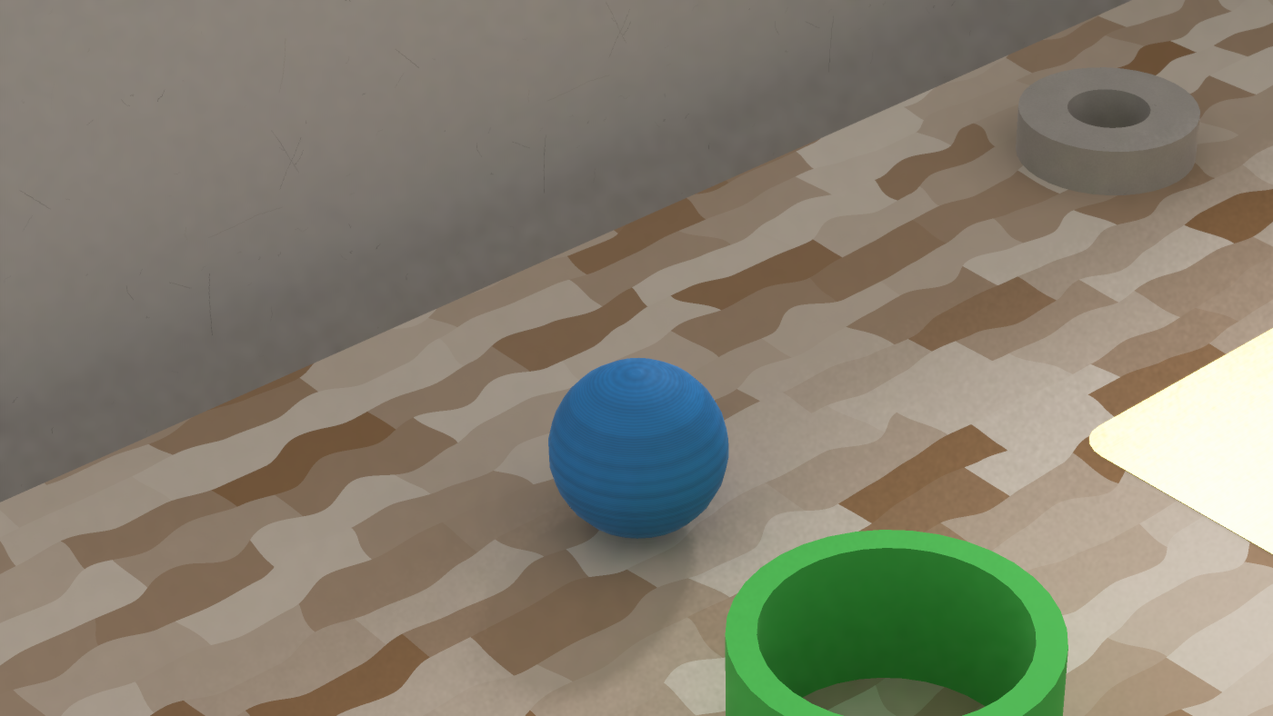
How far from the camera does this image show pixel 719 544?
0.847 meters

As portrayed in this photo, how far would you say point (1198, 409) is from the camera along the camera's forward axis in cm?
90.2

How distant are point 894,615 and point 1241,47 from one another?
1.450 ft

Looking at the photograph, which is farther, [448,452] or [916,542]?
[448,452]

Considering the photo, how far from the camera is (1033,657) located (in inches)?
29.01

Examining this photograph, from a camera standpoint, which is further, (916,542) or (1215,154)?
(1215,154)

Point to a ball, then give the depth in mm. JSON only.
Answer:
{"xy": [638, 448], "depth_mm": 814}

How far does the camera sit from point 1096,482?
0.869 metres

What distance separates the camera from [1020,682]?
28.09 inches

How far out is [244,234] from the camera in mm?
977

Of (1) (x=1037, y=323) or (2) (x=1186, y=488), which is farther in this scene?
(1) (x=1037, y=323)

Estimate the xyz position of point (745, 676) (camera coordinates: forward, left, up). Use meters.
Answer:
(0.718, -0.029, -0.085)

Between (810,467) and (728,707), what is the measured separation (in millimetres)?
159

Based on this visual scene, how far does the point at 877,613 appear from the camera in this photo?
2.550ft

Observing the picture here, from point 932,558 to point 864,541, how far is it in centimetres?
2.0

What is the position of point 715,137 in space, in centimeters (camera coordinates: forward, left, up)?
(112.1, -3.3, 9.2)

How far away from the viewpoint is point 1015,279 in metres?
0.975

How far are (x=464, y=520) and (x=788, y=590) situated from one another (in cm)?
14.4
